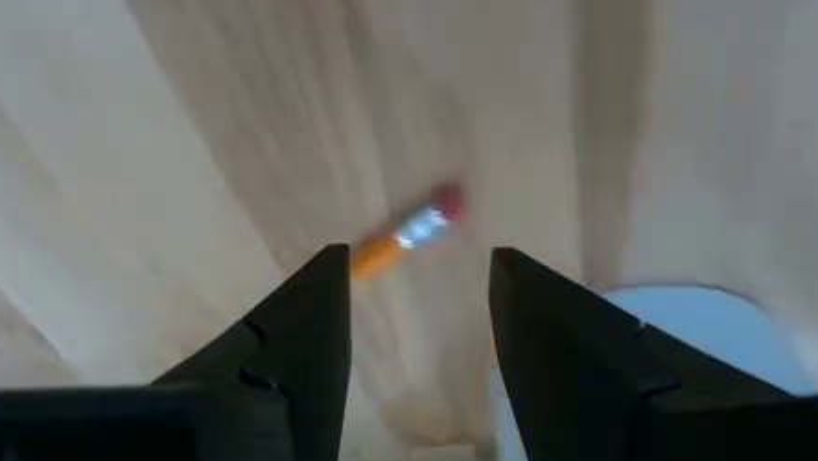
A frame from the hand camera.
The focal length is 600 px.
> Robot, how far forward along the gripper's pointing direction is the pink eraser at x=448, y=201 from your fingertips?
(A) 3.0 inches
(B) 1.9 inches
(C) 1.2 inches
(B)
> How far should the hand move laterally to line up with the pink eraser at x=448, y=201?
right 0.3 inches
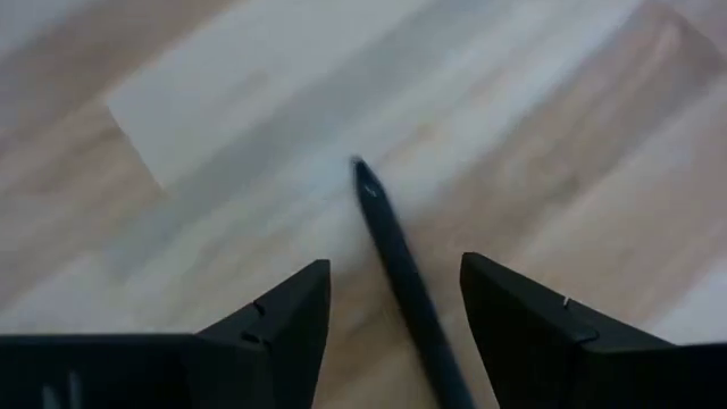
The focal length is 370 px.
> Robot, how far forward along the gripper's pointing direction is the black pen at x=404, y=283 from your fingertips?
0.3 inches
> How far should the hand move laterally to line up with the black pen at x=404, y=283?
right 0.1 inches
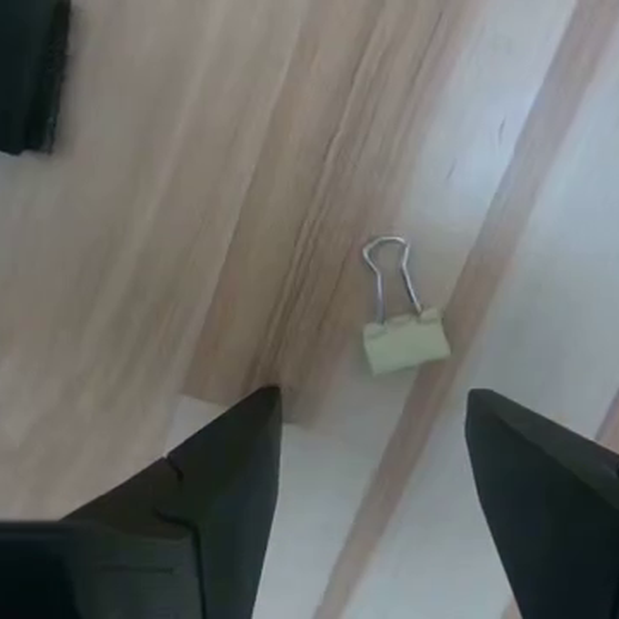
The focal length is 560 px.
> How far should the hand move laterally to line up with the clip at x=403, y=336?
right 0.2 inches
